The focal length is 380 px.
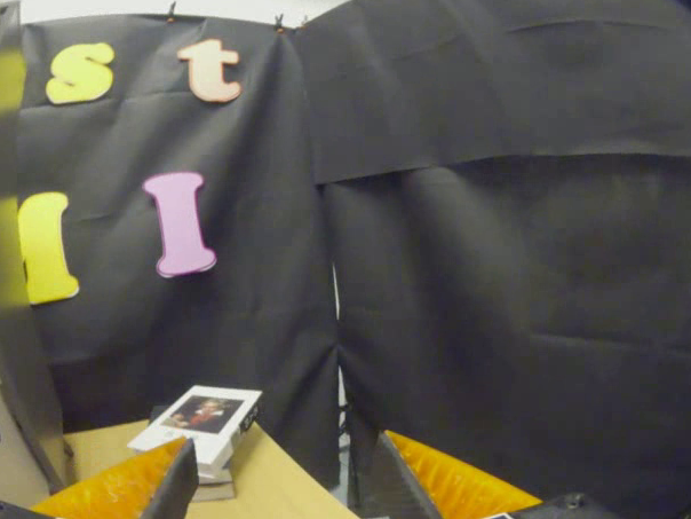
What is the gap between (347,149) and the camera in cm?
105.0

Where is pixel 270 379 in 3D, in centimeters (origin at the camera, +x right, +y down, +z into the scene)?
(-21.6, 40.3, 105.3)

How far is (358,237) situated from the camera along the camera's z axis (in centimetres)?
108.1

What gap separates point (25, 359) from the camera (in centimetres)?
39.2

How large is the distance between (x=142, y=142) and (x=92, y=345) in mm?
610

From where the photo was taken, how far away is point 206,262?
0.940 metres

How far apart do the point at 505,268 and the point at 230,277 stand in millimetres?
705

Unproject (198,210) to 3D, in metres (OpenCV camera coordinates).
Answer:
(-0.373, -0.158, 0.930)

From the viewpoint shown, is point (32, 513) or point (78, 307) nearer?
point (32, 513)

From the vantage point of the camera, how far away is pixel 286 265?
3.559 feet

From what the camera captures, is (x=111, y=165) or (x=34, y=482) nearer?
(x=34, y=482)

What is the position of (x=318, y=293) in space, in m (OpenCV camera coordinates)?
(-0.080, 0.117, 1.147)

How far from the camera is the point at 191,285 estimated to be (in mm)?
921

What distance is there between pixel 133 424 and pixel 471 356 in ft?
2.811

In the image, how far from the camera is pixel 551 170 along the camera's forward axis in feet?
2.367

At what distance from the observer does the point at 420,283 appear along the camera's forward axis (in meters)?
0.975

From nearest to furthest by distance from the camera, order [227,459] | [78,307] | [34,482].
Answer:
[34,482] < [227,459] < [78,307]

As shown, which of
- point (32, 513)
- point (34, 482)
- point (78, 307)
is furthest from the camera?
point (78, 307)

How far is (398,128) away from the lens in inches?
36.90

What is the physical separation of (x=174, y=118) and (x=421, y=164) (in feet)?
2.163

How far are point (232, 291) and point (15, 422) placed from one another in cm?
72.6

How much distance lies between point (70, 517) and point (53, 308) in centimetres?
87.3

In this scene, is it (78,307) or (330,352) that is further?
(330,352)
